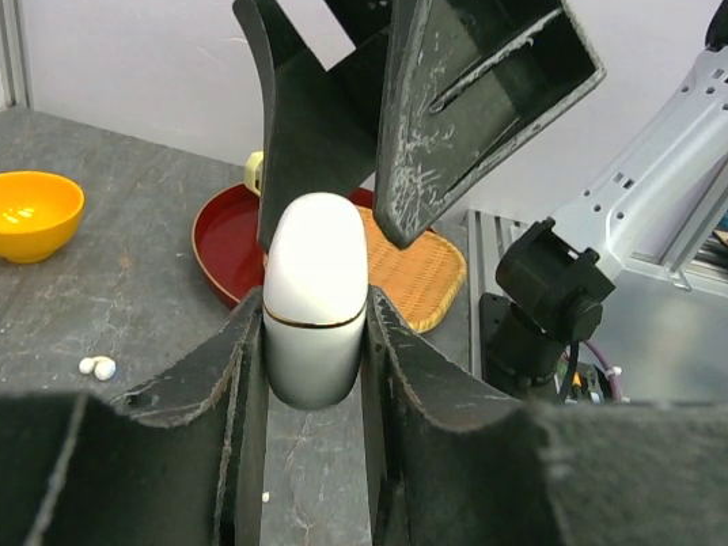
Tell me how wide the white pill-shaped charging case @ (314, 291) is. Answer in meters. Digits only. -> 0.021
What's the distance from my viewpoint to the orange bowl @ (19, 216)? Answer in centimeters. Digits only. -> 54.3
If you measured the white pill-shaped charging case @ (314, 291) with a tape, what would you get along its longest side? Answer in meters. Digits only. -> 0.048
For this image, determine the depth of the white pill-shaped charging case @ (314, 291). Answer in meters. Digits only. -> 0.107
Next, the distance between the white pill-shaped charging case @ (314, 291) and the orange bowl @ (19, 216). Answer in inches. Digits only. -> 21.2
